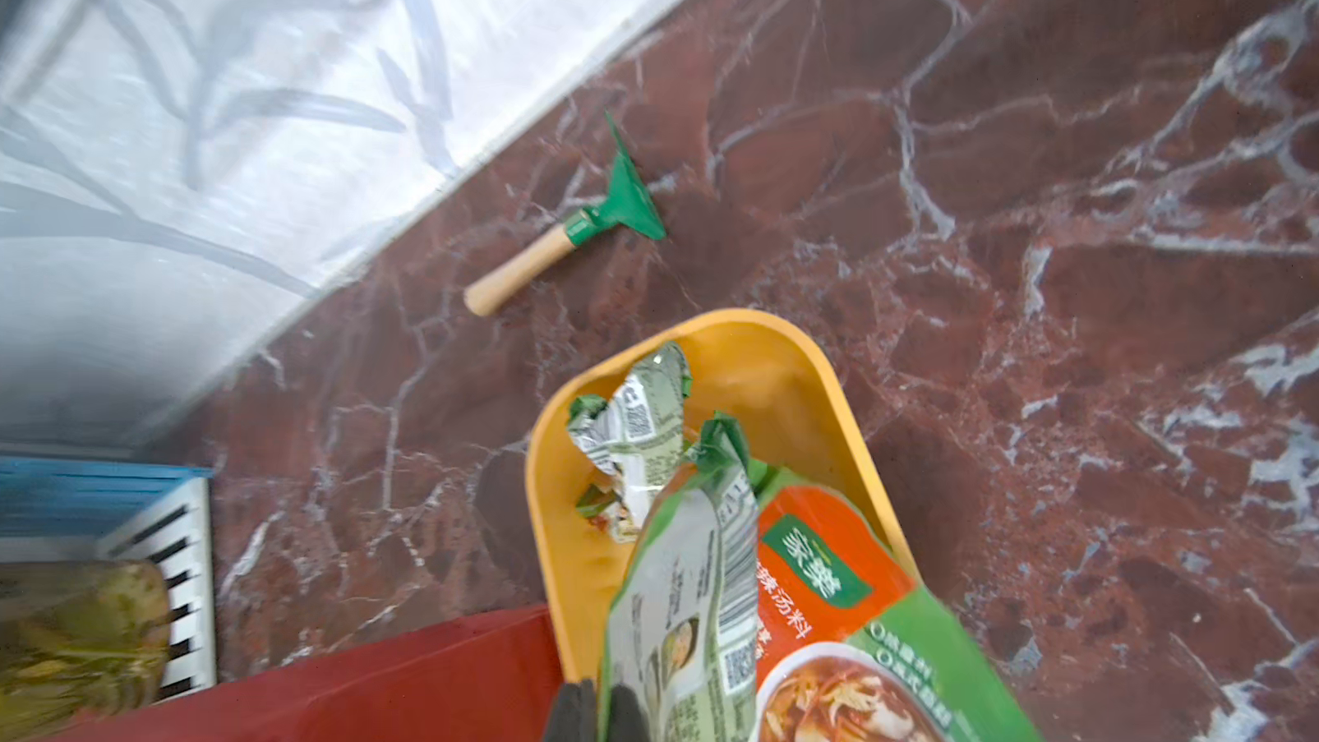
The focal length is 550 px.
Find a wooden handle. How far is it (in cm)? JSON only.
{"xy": [507, 278], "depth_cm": 39.2}
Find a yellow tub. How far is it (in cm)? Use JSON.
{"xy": [765, 378], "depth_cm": 30.4}
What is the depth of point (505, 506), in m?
0.389
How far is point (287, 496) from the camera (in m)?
0.515
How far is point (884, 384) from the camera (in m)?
0.282
